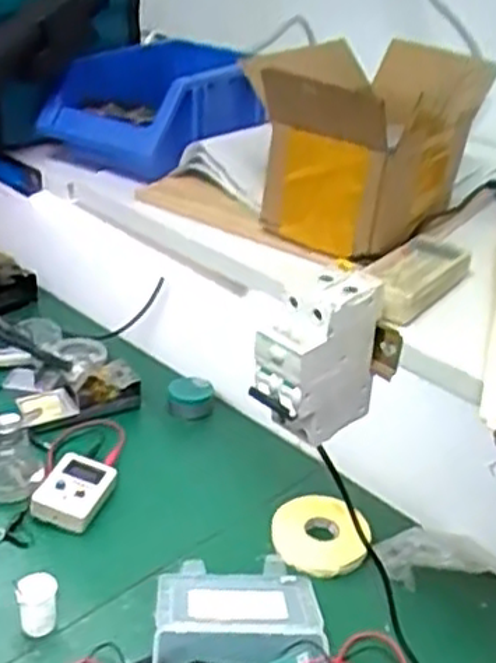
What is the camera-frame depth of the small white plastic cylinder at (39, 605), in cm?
86.4
